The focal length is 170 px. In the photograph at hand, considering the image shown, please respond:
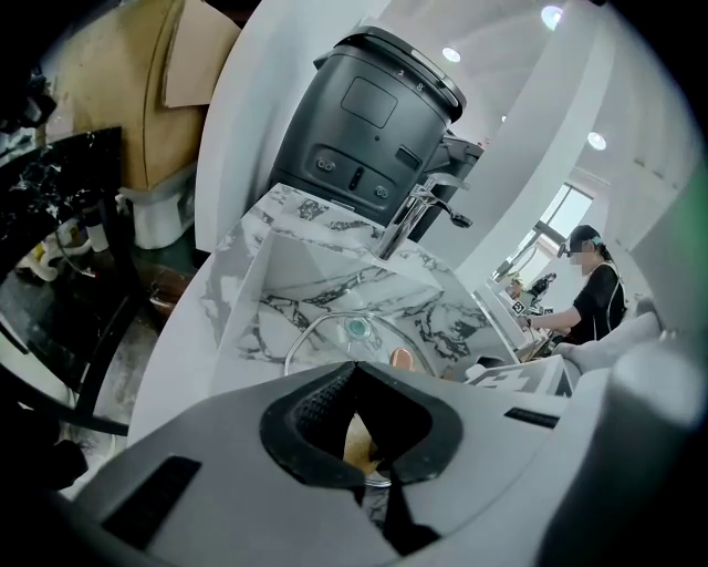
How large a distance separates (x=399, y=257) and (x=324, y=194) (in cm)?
37.7

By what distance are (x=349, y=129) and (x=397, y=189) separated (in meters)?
0.292

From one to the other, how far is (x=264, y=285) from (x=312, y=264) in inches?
3.90

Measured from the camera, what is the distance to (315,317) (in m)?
0.314

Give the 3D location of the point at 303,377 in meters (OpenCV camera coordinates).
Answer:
(-0.026, 0.051, 0.080)

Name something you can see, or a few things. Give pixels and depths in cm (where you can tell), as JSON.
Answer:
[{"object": "chrome faucet", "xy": [415, 216], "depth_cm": 26.9}, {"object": "dark appliance", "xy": [371, 112]}, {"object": "person", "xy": [592, 294]}]

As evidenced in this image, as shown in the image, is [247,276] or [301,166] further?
[301,166]

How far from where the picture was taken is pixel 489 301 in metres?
0.582

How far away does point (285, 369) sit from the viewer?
0.703 feet

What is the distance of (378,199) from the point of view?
62.0 cm

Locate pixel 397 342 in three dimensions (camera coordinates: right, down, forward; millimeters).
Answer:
(104, 141, 362)

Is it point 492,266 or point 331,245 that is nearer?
point 331,245

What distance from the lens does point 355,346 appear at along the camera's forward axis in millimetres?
306

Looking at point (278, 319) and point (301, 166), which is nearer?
point (278, 319)

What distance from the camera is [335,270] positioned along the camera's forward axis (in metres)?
0.285

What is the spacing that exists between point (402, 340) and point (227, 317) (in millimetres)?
374

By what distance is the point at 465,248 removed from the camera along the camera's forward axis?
1.618 ft

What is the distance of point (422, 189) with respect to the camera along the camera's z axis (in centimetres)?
24.4
